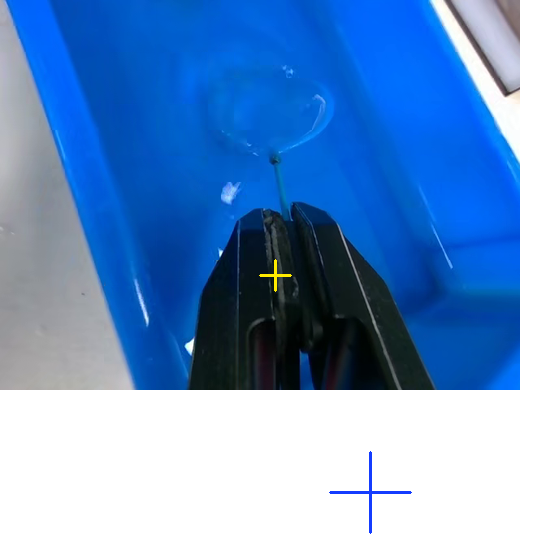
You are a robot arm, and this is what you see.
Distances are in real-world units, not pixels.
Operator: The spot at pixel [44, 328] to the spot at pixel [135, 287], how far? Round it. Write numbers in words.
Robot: seven centimetres
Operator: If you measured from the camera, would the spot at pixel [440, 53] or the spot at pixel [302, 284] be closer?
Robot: the spot at pixel [302, 284]
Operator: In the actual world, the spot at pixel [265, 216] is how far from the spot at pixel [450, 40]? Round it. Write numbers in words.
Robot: fifteen centimetres
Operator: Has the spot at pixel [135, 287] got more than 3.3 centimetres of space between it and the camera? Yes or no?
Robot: yes
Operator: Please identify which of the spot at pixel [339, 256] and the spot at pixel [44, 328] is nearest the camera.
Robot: the spot at pixel [339, 256]
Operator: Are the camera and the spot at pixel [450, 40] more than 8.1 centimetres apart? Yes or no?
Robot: yes
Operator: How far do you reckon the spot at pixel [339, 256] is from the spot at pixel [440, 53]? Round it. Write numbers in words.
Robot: fifteen centimetres
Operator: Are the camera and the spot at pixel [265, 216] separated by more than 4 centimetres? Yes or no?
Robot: yes
